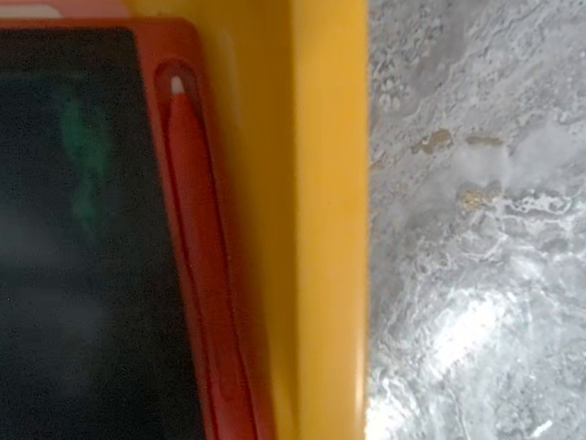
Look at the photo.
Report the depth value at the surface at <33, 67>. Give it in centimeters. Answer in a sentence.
The camera is separated from the surface at <33, 67> by 10.8 centimeters.
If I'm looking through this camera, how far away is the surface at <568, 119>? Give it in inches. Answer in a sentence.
The surface at <568, 119> sits 4.7 inches from the camera.
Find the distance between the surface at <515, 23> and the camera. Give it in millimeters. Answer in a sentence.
The estimated depth of the surface at <515, 23> from the camera is 118 millimeters.
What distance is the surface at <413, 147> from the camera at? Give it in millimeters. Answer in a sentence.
The estimated depth of the surface at <413, 147> from the camera is 121 millimeters.
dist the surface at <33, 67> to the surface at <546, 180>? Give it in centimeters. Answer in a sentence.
Measured in 3D, the distance from the surface at <33, 67> to the surface at <546, 180> is 13.9 centimeters.
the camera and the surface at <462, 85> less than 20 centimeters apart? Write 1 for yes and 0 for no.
1
